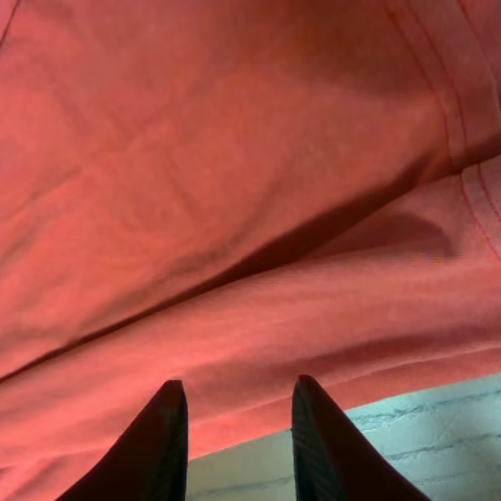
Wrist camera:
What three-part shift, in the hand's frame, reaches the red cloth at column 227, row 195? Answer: Estimate: 0.2 in to the left, 0.3 in up and 4.8 in forward.
